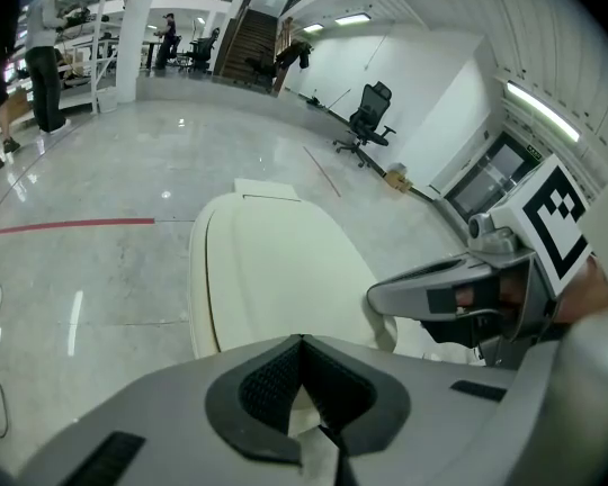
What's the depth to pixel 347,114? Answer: 2.96 meters
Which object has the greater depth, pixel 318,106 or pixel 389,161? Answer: pixel 318,106
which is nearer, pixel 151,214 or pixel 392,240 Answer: pixel 151,214
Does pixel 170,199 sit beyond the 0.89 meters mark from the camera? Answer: no
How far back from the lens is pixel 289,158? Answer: 1.36 meters
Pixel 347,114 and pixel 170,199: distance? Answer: 3.67 meters
